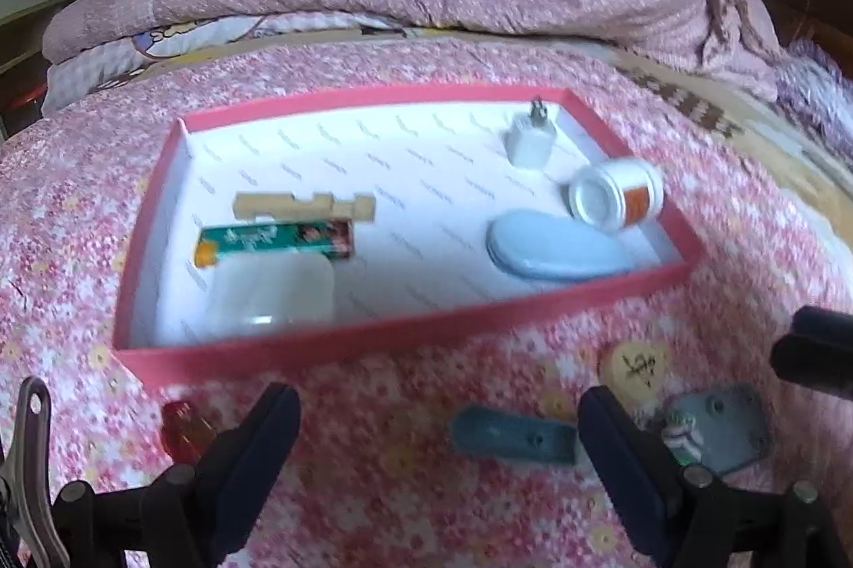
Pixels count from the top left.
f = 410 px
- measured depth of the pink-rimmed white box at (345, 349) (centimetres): 15.5
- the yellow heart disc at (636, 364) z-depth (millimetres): 166
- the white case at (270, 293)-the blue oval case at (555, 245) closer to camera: white case
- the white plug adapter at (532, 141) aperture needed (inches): 1.2
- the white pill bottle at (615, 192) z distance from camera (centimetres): 19.6
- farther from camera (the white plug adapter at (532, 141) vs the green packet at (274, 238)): white plug adapter
